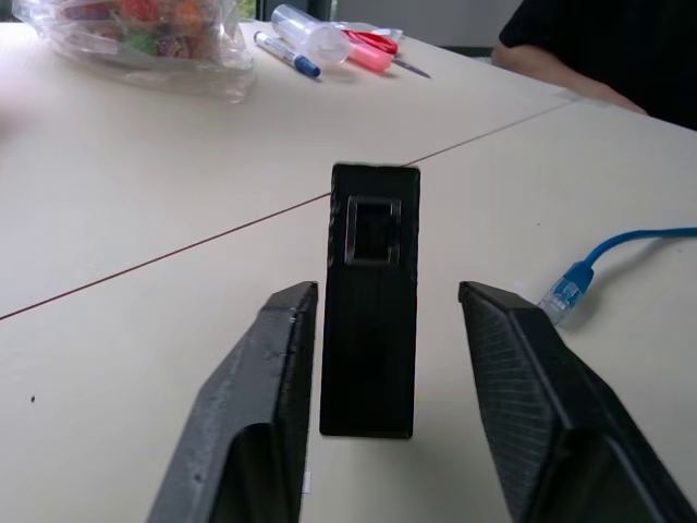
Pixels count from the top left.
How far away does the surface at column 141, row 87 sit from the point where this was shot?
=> 28.9 centimeters
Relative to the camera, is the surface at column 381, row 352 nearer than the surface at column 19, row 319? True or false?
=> true
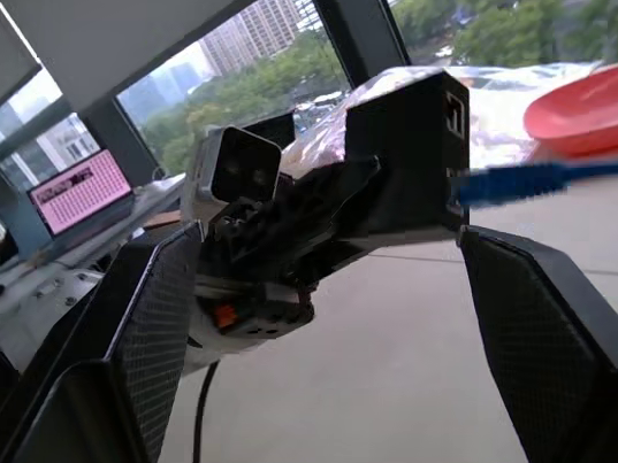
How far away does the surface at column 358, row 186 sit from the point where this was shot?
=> 15.1 centimeters
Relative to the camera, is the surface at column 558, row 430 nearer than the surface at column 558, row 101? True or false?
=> true
